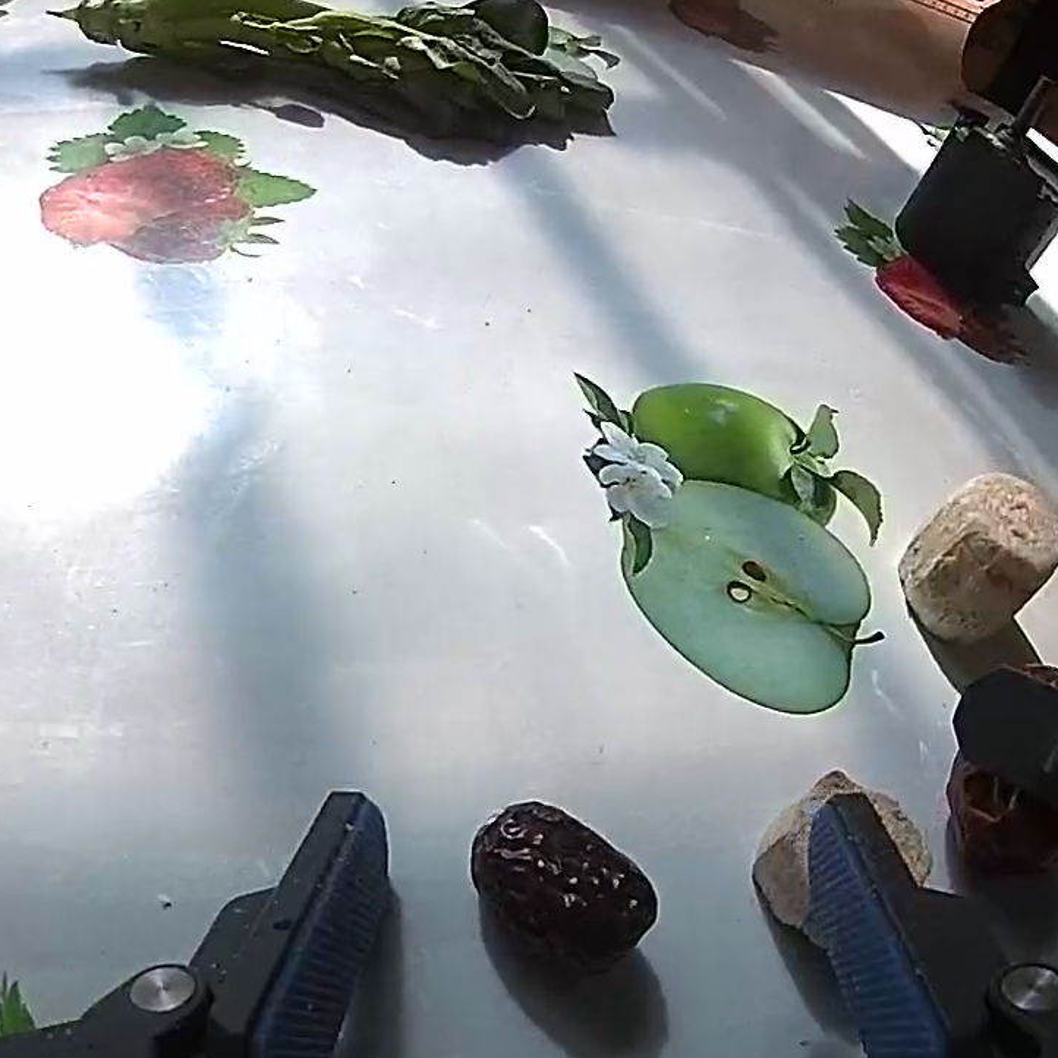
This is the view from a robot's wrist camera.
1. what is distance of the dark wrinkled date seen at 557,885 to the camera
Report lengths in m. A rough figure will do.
About 0.12 m.
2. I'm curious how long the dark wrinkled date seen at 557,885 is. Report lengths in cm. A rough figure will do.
Around 3 cm, longest side.
